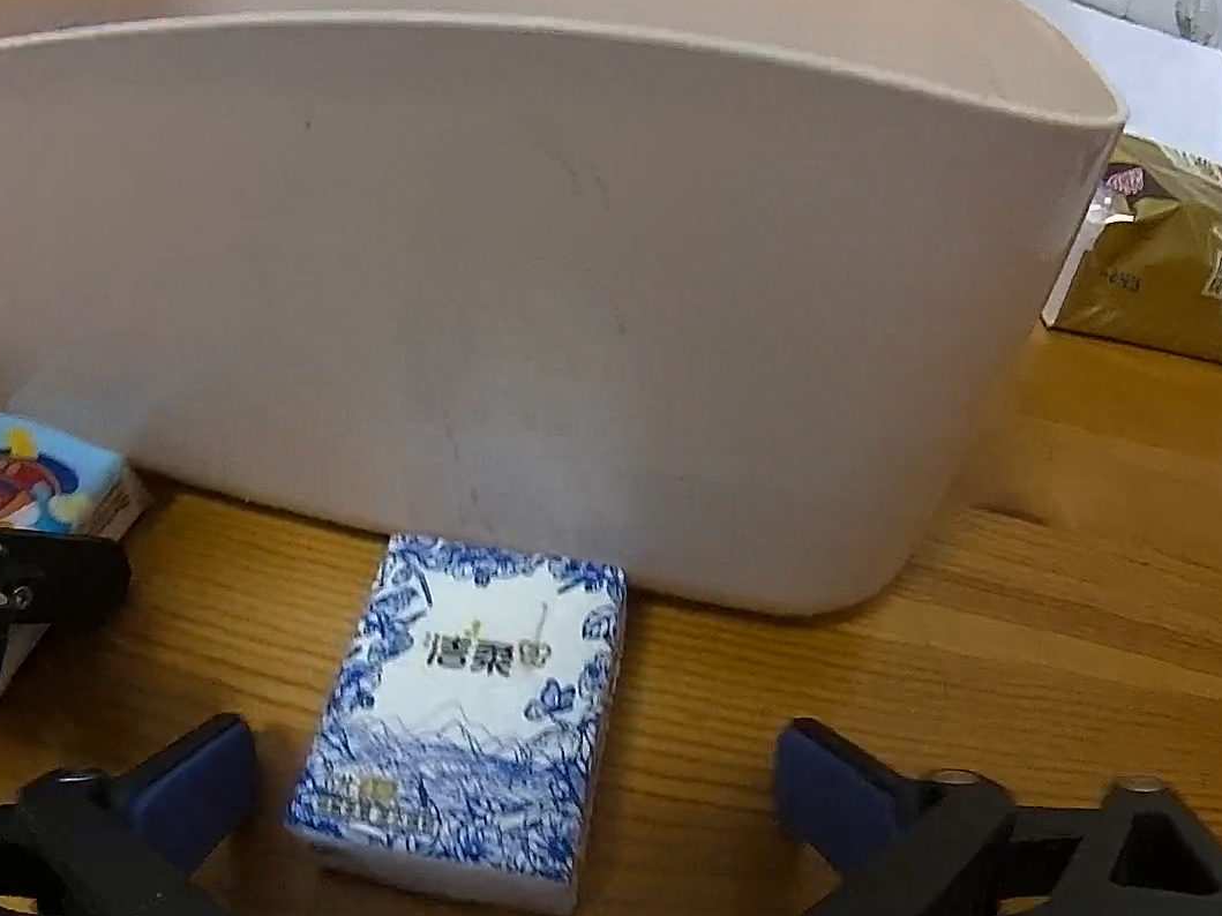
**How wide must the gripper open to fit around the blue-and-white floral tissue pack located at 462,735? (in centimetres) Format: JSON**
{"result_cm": 4.6}

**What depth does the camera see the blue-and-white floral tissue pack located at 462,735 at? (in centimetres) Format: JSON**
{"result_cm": 13.6}

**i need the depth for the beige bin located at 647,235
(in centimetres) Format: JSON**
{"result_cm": 10.8}

